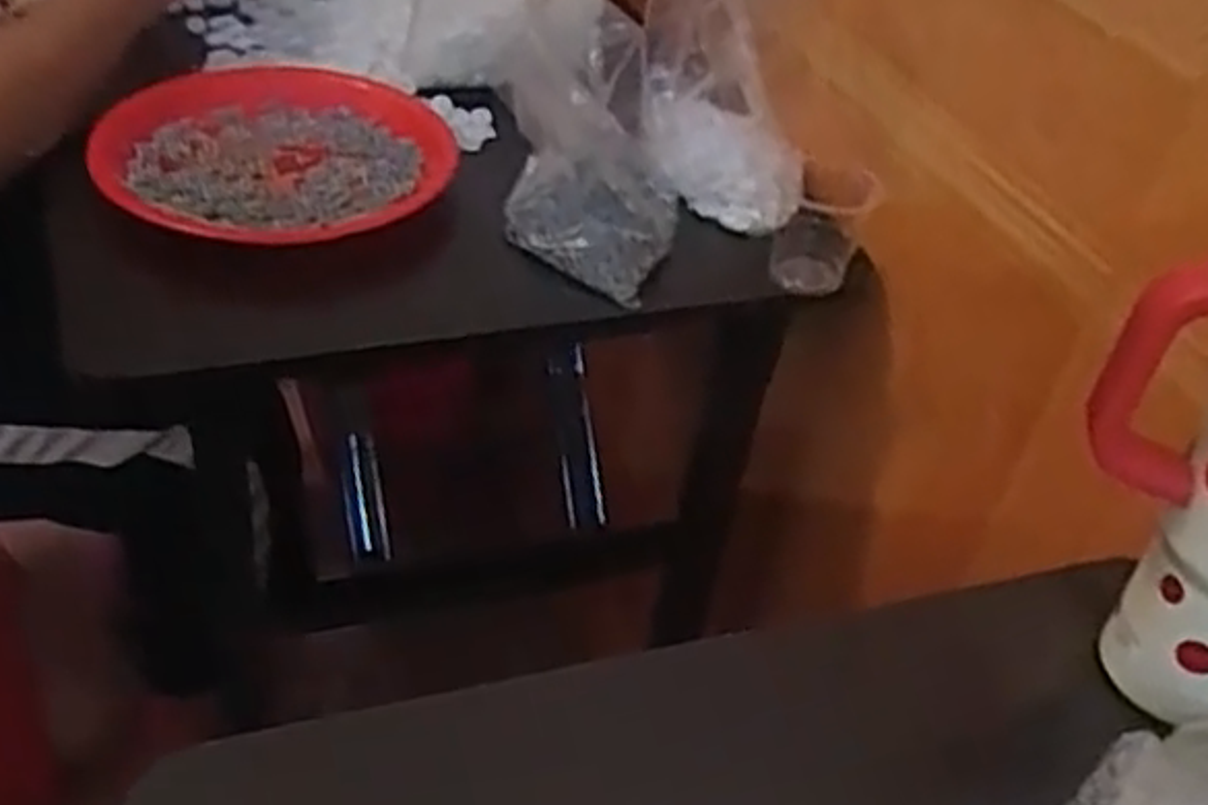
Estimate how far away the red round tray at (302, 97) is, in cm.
84.6
